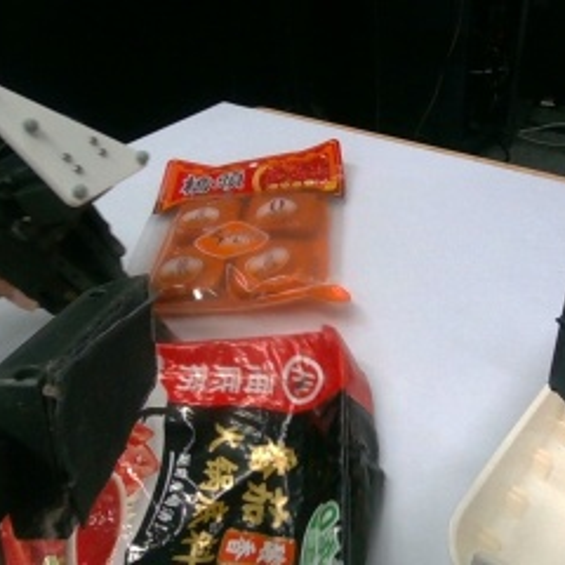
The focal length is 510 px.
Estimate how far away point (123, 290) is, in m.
0.086
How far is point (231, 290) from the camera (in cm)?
36.6
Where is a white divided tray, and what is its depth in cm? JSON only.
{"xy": [547, 512], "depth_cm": 23.3}
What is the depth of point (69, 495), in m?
0.066
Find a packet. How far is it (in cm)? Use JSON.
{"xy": [243, 260], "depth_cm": 38.8}
